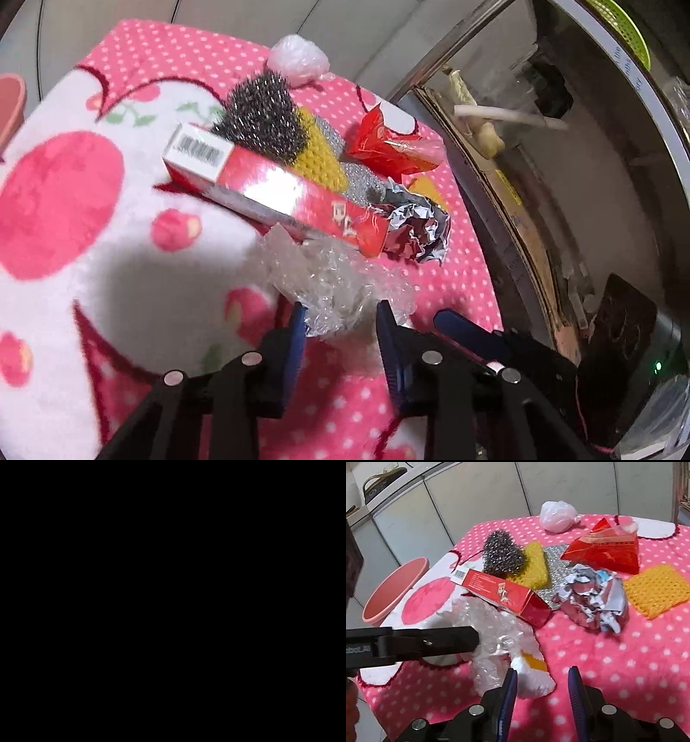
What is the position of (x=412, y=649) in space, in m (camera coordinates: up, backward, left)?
(-0.026, -0.100, 0.062)

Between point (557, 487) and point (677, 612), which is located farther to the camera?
point (557, 487)

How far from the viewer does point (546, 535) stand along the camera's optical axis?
13.09 inches

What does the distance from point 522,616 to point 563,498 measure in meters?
0.749

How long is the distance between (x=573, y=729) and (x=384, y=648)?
5.06 inches

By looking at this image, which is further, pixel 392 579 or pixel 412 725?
pixel 392 579

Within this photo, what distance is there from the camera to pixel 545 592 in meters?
0.218

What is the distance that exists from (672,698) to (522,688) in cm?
11.6

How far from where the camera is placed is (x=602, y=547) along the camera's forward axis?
189 millimetres

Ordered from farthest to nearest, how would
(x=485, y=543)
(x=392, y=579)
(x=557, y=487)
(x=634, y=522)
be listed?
(x=557, y=487) → (x=392, y=579) → (x=634, y=522) → (x=485, y=543)

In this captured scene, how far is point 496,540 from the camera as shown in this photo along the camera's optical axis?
244 millimetres

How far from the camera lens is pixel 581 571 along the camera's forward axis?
16.2cm

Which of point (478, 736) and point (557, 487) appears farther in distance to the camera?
point (557, 487)

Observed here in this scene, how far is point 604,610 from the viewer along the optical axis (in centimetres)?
13.4

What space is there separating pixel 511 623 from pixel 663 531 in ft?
0.953

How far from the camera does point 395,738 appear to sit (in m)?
0.140

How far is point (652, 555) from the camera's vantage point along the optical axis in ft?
0.718

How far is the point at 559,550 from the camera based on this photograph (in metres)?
0.271

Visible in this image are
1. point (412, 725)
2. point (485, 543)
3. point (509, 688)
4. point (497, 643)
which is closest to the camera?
point (412, 725)

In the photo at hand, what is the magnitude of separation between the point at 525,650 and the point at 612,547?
5.44 inches

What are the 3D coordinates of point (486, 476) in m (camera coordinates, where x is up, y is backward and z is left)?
(0.517, -0.688, 0.146)

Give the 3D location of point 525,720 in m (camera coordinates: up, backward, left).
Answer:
(-0.089, -0.130, -0.004)

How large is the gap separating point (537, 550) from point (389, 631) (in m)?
0.202
